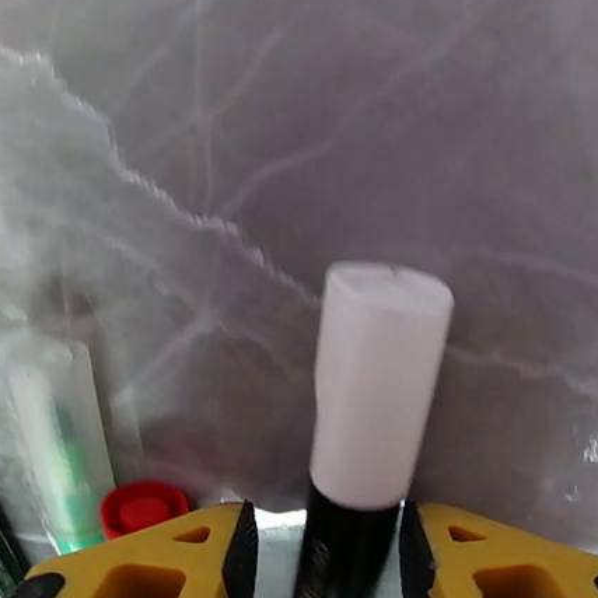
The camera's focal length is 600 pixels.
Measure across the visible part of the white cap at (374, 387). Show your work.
Physical size ≈ 1.6 cm
Endpoints: (316, 378), (432, 396)
Size in pixels = √((432 − 316)² + (396 − 378)²) = 117 px
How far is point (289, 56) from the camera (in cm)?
7.9
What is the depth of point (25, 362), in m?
0.090
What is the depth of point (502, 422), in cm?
8.5
